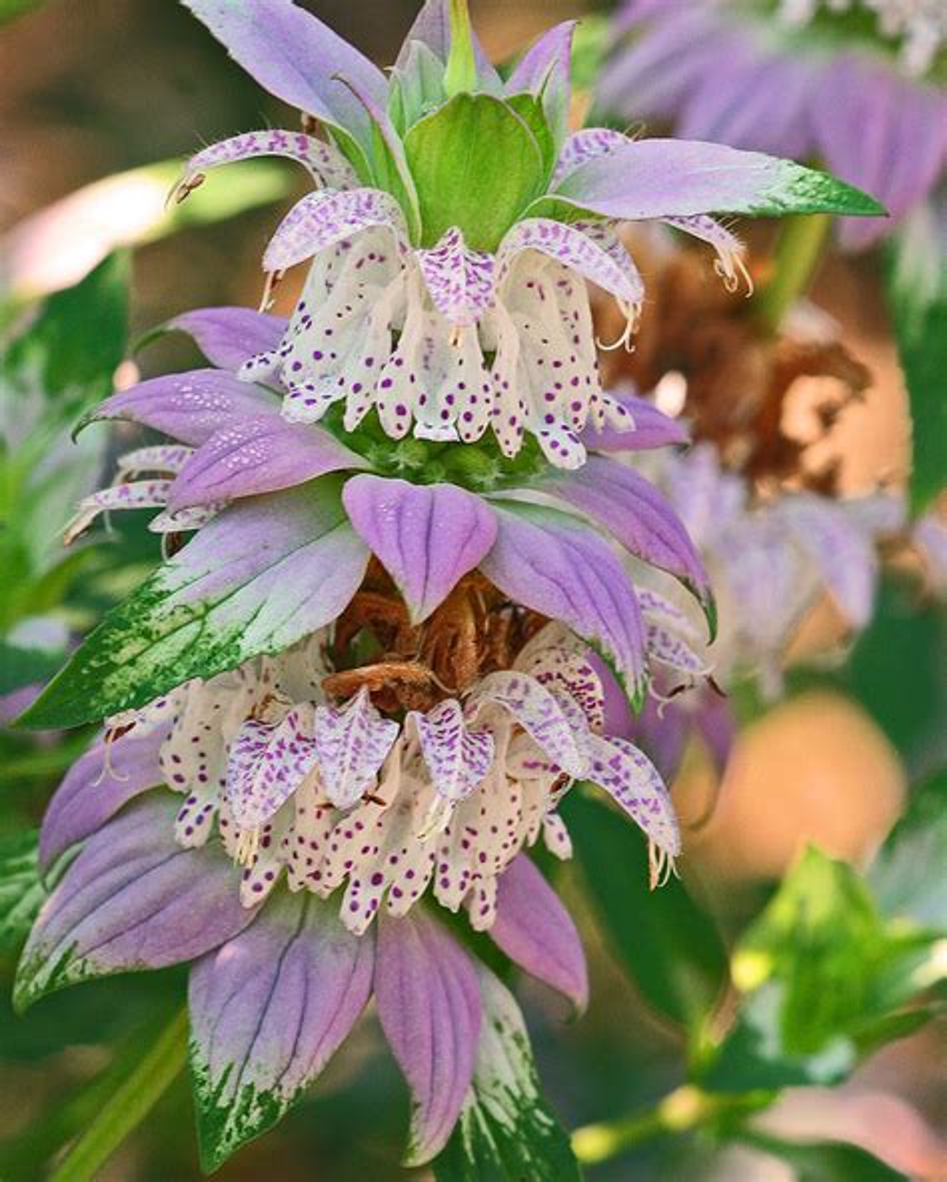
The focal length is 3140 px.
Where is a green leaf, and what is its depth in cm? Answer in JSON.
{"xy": [214, 605], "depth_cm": 20.8}
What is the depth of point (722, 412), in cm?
32.7
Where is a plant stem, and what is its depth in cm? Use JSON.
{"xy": [660, 1123], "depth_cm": 30.0}
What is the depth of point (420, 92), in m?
0.222
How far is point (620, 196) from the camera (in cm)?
21.6
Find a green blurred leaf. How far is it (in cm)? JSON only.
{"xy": [648, 915], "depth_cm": 30.6}
